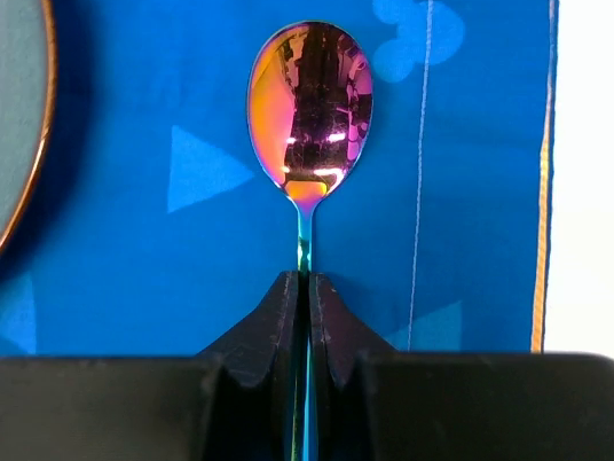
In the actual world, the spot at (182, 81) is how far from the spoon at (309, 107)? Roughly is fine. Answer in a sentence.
The distance separating the spot at (182, 81) and the spoon at (309, 107) is roughly 5 centimetres.
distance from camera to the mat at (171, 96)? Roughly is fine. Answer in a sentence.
The mat at (171, 96) is at a depth of 16 centimetres.
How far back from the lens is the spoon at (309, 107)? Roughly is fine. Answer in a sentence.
The estimated depth of the spoon at (309, 107) from the camera is 15 centimetres.
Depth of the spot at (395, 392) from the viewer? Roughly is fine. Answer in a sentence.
In this image, the depth of the spot at (395, 392) is roughly 4 centimetres.
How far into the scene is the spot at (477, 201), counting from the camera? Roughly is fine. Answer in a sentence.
In camera coordinates, the spot at (477, 201) has a depth of 16 centimetres.
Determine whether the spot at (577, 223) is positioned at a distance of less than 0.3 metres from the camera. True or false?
true
